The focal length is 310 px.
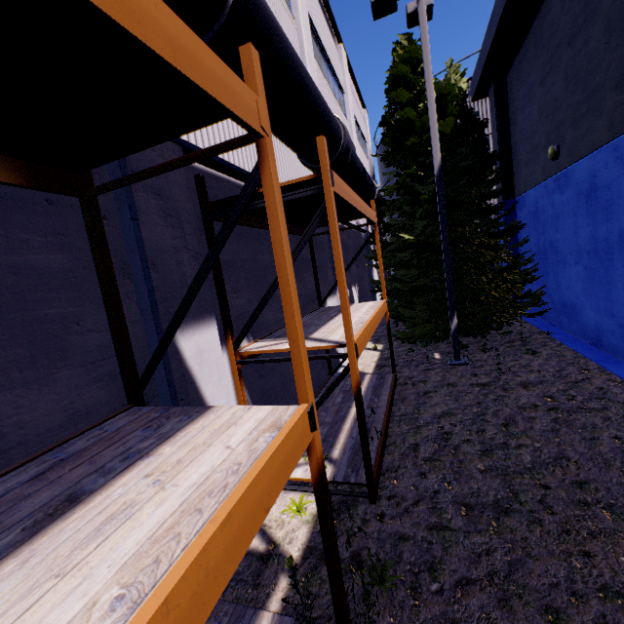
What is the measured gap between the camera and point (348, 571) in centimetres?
338

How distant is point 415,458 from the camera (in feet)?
16.7

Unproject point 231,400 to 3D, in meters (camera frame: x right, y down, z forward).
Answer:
(-1.20, 1.32, 4.65)

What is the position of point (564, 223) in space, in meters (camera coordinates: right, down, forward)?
(7.71, -2.70, 9.55)

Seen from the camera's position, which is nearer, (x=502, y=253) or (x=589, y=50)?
(x=589, y=50)

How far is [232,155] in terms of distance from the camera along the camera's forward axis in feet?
17.7

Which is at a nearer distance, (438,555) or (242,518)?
(242,518)

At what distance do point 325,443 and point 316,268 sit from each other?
4772 millimetres

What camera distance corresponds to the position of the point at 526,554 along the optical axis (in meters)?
3.27

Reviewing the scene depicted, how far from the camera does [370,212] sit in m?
7.10

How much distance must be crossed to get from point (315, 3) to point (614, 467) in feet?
56.9

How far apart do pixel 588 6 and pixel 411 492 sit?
1117cm

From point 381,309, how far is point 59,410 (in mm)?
5872

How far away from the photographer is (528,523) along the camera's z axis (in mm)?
3623

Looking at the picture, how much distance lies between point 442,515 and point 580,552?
1335 millimetres

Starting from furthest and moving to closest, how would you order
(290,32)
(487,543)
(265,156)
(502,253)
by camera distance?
(502,253) → (290,32) → (487,543) → (265,156)

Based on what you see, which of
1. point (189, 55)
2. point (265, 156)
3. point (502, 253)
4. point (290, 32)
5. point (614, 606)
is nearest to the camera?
point (189, 55)

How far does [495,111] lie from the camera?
532 inches

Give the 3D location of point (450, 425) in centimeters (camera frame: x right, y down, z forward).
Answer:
(263, 215, 590)

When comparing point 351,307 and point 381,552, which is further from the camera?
point 351,307

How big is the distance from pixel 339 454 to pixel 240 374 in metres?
2.13

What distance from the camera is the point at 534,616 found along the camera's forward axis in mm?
2719

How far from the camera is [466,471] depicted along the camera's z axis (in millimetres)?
4621
